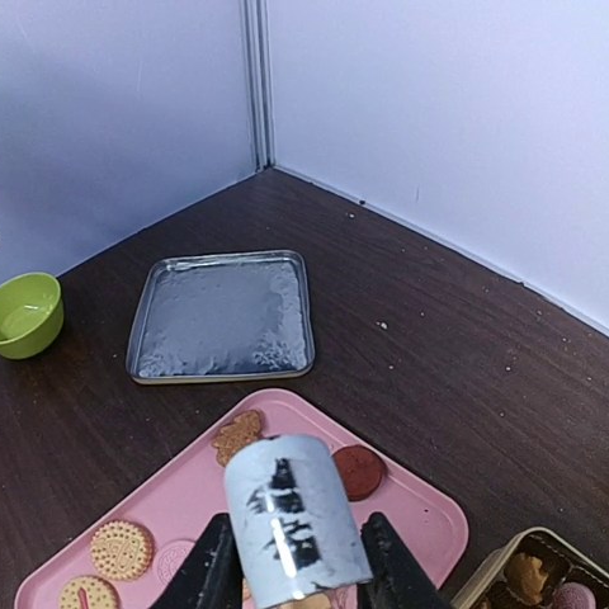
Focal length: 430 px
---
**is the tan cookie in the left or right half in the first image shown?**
Left

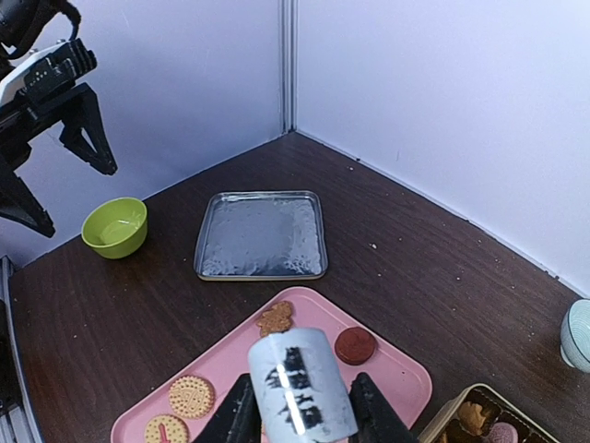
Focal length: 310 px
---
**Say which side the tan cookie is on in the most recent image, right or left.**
Left

